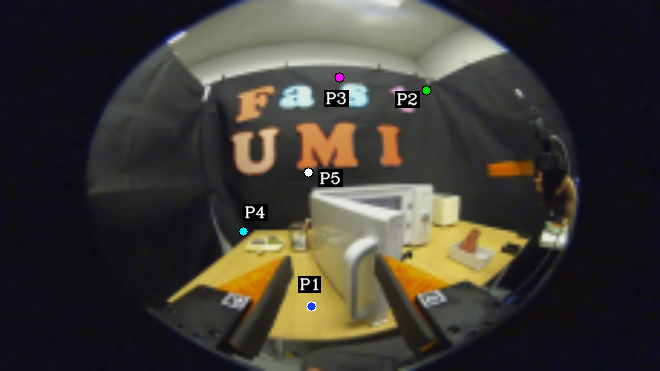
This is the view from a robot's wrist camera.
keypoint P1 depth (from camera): 0.278 m.
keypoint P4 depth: 1.019 m.
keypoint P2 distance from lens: 0.995 m.
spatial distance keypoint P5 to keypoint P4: 0.657 m.
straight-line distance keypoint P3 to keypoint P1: 1.469 m.
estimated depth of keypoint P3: 1.001 m.
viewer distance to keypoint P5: 0.988 m.
